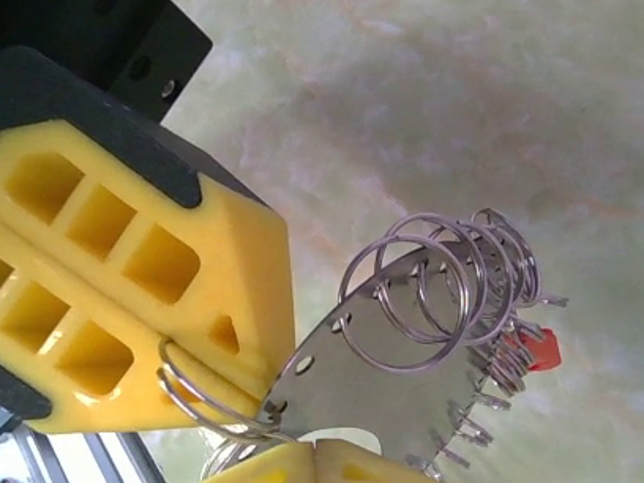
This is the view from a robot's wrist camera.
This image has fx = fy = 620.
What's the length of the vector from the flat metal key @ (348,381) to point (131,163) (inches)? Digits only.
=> 2.0
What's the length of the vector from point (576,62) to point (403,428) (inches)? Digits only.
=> 10.8
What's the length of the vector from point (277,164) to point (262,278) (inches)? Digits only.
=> 10.8
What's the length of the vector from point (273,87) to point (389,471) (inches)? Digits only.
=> 13.5
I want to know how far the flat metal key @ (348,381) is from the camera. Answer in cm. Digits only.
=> 10.7
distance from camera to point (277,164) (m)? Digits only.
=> 0.373
